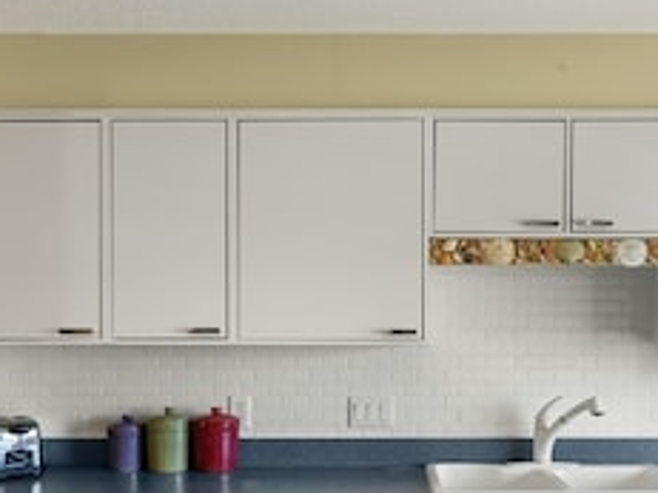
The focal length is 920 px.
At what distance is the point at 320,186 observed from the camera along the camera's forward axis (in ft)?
10.3

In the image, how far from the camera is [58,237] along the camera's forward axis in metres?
3.18

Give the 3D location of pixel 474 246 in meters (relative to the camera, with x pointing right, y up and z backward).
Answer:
(0.50, -0.01, -3.09)

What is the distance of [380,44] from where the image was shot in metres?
3.28

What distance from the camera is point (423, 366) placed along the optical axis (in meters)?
3.36

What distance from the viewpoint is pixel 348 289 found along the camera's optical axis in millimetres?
3094

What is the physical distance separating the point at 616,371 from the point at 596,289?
0.32m

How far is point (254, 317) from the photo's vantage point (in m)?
3.10

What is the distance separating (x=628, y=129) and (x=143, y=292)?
172cm

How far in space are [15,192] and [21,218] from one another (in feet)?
0.29

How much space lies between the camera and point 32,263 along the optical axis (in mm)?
3185

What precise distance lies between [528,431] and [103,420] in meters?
1.57

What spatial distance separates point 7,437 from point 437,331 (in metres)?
1.55

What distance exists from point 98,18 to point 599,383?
2169mm

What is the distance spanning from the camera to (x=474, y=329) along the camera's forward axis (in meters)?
3.36

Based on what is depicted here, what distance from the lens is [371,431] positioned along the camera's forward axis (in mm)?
3337

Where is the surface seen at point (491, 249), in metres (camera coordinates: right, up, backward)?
(0.56, -0.02, -3.09)

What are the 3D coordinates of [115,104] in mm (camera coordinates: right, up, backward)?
(-740, 487, -3357)
